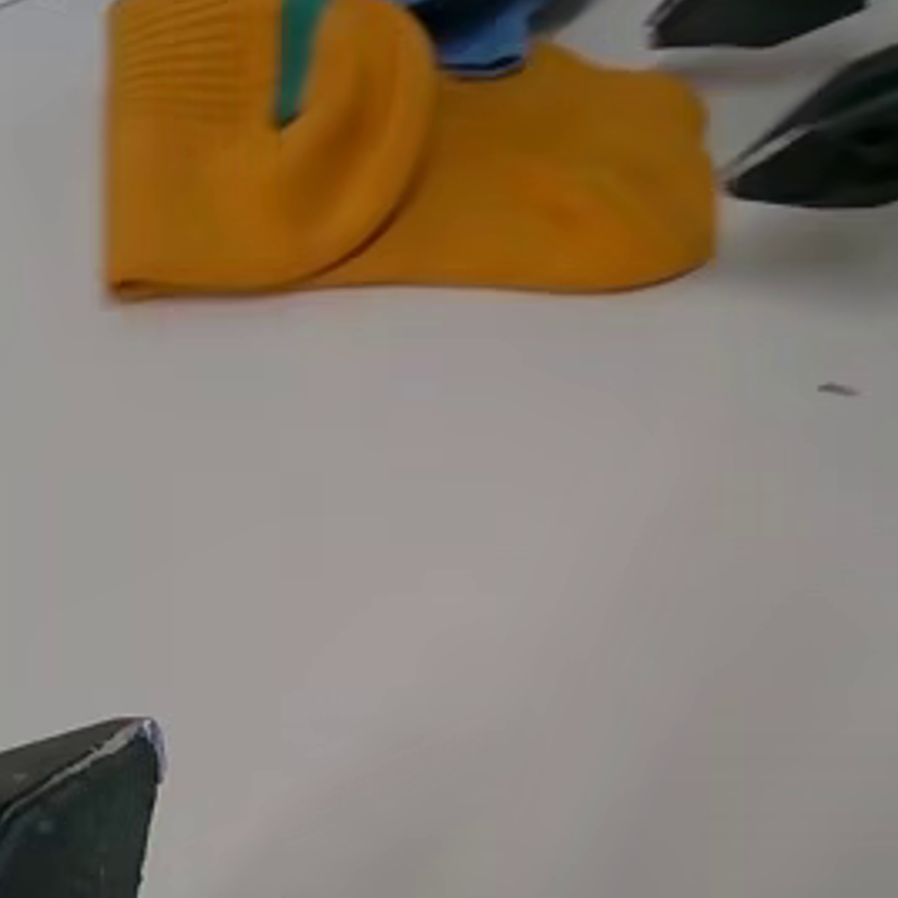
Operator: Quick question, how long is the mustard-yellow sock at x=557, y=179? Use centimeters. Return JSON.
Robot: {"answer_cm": 13.4}
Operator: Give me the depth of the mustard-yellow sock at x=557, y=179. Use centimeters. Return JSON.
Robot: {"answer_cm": 28.5}
